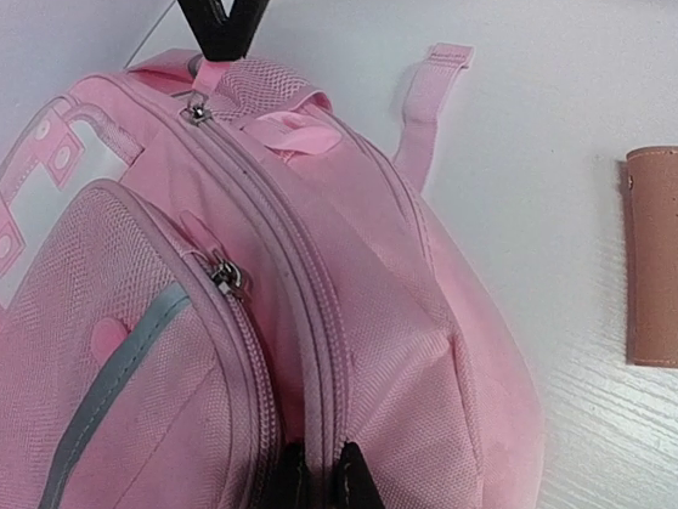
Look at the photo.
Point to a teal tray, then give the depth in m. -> This image doesn't seem to have a teal tray in it.
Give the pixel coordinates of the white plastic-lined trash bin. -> No white plastic-lined trash bin in view, so I can't say.
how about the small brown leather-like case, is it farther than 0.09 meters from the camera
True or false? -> true
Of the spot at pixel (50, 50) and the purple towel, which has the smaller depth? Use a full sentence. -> The camera can't see the purple towel from here.
